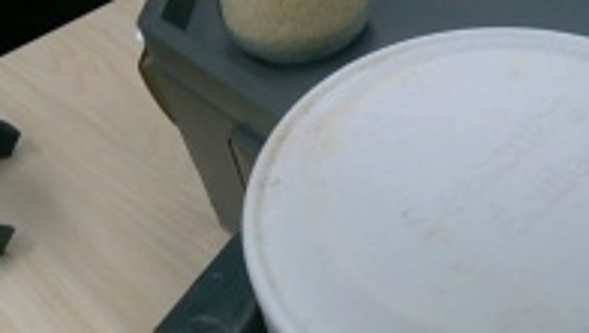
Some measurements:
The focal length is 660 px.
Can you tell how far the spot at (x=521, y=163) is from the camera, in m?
0.067 meters.
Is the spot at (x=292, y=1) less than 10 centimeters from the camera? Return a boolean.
False
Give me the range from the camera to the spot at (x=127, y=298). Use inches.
14.5 inches.
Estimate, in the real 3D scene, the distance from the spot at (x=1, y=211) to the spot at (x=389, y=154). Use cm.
40.6 centimeters.
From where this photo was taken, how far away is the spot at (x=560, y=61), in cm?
7.7 centimeters.
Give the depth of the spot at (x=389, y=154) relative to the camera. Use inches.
2.8 inches.
